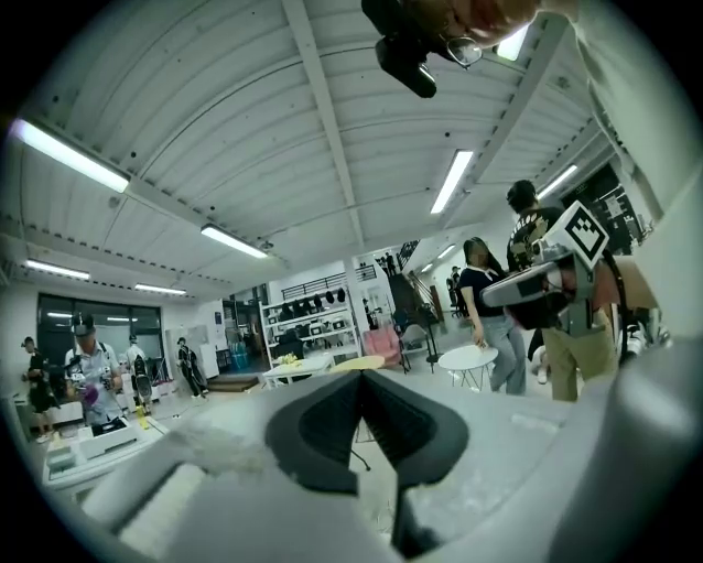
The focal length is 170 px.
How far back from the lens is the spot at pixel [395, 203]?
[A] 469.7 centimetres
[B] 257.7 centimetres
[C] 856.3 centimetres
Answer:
B
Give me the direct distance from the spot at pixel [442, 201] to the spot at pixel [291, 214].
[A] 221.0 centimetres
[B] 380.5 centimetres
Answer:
A
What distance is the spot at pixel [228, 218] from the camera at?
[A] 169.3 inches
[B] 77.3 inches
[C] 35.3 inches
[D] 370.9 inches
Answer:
B
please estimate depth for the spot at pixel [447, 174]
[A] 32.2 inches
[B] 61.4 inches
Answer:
B
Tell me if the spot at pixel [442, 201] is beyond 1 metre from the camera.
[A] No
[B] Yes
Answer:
B
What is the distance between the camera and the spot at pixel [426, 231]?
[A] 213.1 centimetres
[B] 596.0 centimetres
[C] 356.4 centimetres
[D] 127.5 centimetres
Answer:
C
